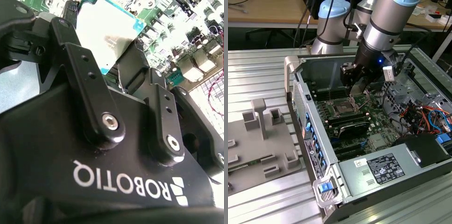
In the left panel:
Question: Identify the one closer to the camera: the cpu at pixel column 105, row 32 or the green circuit board at pixel column 161, row 24.
Answer: The cpu

Question: Identify the one closer to the camera: the surface at column 101, row 30 or the surface at column 158, row 180.
Answer: The surface at column 158, row 180

Question: Identify the one closer to the camera: the surface at column 30, row 161 or the surface at column 181, row 47.
Answer: The surface at column 30, row 161

Question: Identify the one closer to the camera: the surface at column 34, row 17 or the surface at column 119, row 38.
Answer: The surface at column 34, row 17

